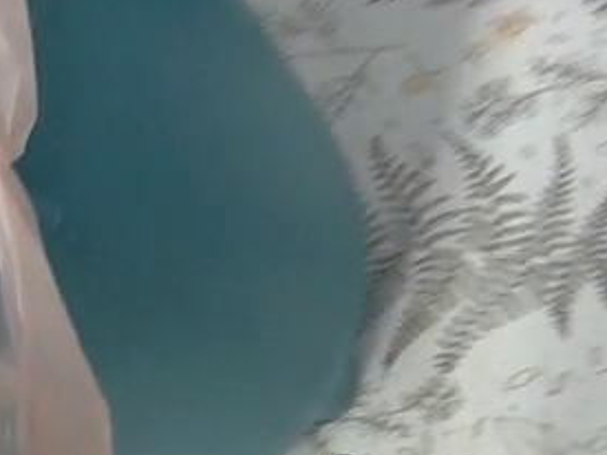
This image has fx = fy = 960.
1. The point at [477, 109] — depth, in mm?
410 mm.
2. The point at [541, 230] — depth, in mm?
385 mm.
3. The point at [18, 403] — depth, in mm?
144 mm.
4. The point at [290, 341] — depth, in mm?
319 mm.
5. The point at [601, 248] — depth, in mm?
376 mm.
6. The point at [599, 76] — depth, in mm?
397 mm.
